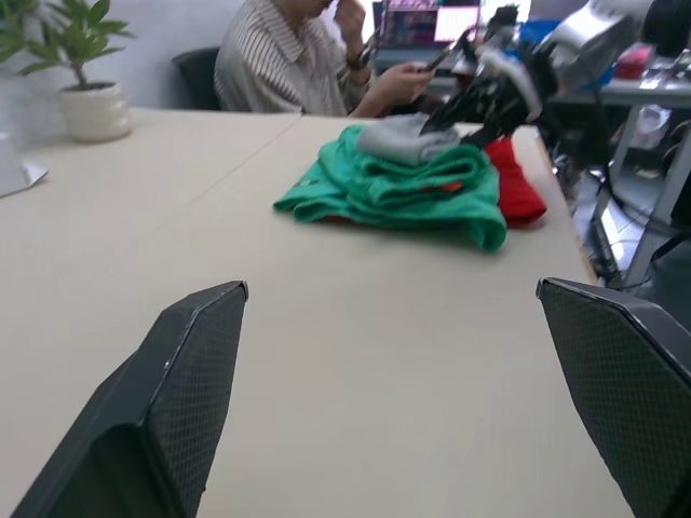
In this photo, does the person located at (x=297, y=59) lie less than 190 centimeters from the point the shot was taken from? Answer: Yes.
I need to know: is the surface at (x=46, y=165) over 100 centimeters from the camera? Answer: No.
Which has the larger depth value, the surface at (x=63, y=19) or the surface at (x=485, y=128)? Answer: surface at (x=63, y=19)
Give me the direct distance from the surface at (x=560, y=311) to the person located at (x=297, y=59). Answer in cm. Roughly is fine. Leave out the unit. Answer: 110
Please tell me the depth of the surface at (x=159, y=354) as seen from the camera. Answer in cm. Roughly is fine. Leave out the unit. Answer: 6
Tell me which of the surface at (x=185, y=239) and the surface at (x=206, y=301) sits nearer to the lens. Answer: surface at (x=206, y=301)
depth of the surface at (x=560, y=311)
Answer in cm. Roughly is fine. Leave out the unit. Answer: 9
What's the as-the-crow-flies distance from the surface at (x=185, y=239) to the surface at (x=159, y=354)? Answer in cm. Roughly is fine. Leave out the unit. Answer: 36
